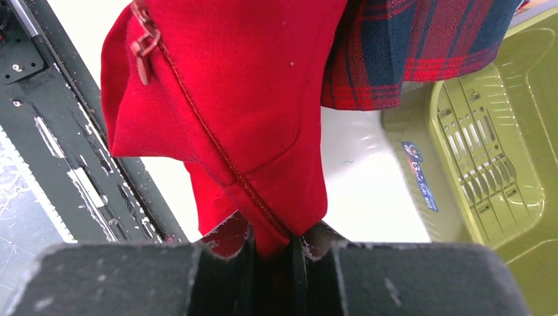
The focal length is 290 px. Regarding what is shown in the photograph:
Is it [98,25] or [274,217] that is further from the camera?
[98,25]

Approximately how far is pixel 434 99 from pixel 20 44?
0.592 m

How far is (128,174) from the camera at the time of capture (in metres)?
0.466

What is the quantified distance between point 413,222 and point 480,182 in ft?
0.470

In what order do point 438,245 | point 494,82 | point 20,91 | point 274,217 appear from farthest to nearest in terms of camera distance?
1. point 494,82
2. point 20,91
3. point 274,217
4. point 438,245

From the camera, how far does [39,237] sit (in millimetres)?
445

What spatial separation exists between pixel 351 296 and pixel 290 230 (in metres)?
0.057

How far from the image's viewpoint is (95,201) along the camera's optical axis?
45.5 centimetres

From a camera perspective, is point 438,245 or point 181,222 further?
point 181,222

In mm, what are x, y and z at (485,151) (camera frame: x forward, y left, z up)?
(520, -383, 15)

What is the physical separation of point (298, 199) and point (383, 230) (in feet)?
1.626

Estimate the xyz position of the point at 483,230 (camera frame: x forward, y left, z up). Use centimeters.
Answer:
(52.3, -38.2, -13.3)

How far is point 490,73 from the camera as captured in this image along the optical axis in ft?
1.669

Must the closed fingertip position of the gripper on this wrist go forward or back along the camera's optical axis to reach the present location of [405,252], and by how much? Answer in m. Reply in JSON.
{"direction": "back", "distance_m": 0.116}

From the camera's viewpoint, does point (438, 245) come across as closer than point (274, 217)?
Yes

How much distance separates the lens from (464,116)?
1.679 ft

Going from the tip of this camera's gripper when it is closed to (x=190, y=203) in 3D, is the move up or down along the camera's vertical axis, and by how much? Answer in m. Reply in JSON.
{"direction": "down", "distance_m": 0.058}

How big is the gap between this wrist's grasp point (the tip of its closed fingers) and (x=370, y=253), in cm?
11.7

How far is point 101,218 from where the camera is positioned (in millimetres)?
455

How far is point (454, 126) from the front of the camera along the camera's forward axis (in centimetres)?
51.0

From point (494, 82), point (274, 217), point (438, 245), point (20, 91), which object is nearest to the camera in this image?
point (438, 245)

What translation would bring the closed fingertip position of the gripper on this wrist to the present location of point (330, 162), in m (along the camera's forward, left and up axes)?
(0.353, -0.095, 0.011)

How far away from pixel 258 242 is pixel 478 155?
0.581 m

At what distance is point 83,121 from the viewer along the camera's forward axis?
0.450 meters

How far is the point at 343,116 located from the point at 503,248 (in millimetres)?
382

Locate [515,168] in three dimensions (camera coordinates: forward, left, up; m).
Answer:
(0.527, -0.445, -0.018)

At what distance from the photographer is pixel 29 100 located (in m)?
0.435
